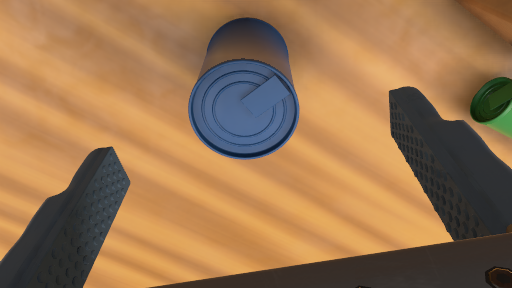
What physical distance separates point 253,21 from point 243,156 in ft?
0.329

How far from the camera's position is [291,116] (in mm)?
216

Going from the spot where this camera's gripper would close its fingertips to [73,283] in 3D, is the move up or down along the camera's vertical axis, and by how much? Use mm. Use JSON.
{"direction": "down", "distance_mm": 44}

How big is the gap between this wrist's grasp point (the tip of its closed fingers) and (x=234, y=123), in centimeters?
6.5

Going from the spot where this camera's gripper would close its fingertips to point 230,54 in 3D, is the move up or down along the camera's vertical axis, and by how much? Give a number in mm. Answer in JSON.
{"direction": "up", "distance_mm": 47}

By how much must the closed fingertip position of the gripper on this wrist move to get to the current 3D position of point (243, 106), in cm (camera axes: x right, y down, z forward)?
(-0.5, -1.9, 5.8)

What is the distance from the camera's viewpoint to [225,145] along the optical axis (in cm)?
22.6

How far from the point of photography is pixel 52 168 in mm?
341

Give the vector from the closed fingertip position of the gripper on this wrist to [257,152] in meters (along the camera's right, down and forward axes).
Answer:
(0.003, 0.007, 0.074)

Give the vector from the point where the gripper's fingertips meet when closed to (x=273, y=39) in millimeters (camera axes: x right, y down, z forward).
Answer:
(14, -66, 93)

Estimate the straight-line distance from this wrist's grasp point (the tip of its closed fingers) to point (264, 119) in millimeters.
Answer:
64

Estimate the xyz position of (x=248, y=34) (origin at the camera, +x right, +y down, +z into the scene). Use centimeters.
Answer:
(-0.5, -6.8, 23.7)

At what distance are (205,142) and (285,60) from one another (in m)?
0.071

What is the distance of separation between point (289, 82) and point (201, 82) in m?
0.047

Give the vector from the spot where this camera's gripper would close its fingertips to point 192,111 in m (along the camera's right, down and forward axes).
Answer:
(-0.033, -0.016, 0.059)

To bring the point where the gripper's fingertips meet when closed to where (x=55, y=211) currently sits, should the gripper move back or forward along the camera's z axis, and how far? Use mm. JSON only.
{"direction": "back", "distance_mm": 32}

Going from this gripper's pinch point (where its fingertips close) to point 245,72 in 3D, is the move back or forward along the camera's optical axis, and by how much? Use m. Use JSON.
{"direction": "forward", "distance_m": 0.047}

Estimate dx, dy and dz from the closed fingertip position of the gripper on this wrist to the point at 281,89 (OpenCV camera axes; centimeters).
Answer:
(1.6, -2.8, 5.0)

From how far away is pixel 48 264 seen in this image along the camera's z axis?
4.22 inches

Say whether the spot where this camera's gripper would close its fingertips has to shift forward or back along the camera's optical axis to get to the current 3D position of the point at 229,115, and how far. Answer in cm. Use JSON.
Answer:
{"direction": "forward", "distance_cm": 6.1}
